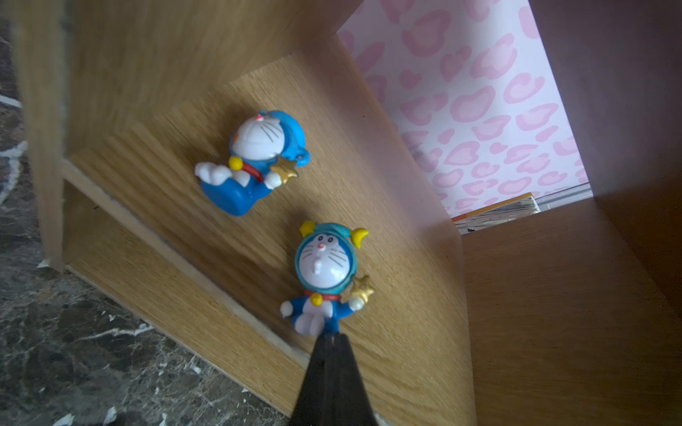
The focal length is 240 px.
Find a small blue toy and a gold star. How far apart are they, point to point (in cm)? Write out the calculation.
Small blue toy: pixel (268, 151), depth ≈ 9.4 cm
Gold star: pixel (285, 167), depth ≈ 9.3 cm
Gap across the image ≈ 0.9 cm
Depth gap = 9.4 − 9.3 = 0.1 cm
Total distance = √(gap across the image² + depth gap²) = √(0.9² + 0.1²) = 0.9 cm
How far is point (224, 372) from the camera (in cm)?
21.5
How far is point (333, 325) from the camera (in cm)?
9.9
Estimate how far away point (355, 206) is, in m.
0.175
